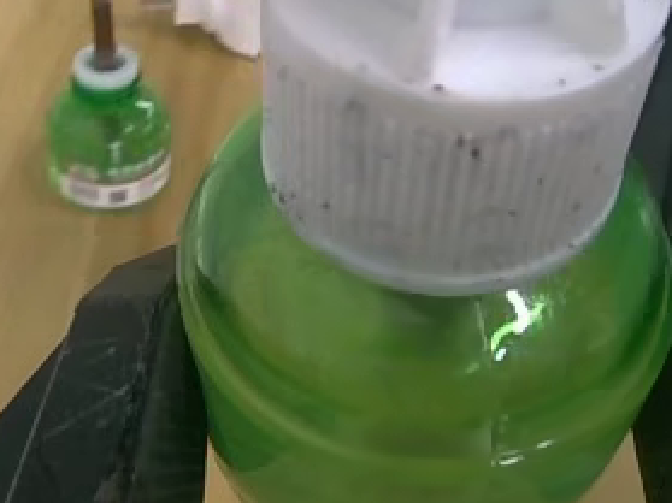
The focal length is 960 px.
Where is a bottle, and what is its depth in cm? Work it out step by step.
Position in the image: (107, 123)
Endpoints: (56, 103), (160, 103)
Size in the image = 160 − 56 = 104 px
True size ≈ 3.6 cm
Depth = focal length × true size ÷ size in the image = 960 × 3.6 ÷ 104 = 33.2 cm
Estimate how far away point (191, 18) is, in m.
0.426
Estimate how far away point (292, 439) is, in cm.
7.1
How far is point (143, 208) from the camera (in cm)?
35.2
